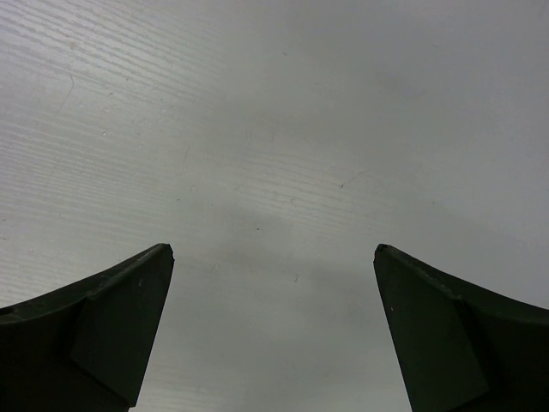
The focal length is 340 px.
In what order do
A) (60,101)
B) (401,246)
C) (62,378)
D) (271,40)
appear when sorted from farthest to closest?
(401,246) > (271,40) > (60,101) > (62,378)

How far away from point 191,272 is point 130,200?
2.15 inches

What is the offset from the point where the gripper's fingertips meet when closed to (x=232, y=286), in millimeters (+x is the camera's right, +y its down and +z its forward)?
(-24, 30, 61)

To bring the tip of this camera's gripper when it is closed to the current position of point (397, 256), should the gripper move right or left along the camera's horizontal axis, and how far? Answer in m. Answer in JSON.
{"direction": "right", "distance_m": 0.046}

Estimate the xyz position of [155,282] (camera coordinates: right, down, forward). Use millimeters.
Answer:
(-45, 30, 130)

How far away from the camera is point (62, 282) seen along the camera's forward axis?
0.603 feet

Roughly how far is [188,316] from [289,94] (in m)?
0.149

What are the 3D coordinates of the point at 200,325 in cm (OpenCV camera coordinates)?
(-4.4, 7.4, 20.7)

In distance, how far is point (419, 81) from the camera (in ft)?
0.762

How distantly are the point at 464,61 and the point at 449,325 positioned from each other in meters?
0.226

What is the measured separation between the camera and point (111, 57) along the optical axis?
18.0cm

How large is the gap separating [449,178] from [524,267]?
109 millimetres

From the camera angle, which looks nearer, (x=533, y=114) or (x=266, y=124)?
(x=266, y=124)

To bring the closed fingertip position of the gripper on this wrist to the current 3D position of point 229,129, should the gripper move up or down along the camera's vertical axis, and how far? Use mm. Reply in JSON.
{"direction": "up", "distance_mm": 65}

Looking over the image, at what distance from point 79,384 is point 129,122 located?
0.462 ft

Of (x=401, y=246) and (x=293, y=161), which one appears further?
(x=401, y=246)

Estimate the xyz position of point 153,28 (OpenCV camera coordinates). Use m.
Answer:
(-0.065, -0.097, 0.184)

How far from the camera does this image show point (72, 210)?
0.182m

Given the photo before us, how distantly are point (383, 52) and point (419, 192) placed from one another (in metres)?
0.099

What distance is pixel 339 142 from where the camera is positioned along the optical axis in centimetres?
22.0

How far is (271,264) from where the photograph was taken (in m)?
0.215

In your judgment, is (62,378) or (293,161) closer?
(62,378)

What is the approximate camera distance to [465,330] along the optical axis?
7.7cm

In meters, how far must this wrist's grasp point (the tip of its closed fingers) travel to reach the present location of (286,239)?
0.068

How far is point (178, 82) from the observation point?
19.0 cm

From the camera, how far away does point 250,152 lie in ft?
0.672

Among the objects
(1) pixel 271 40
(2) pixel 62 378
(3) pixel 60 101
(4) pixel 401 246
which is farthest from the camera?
(4) pixel 401 246
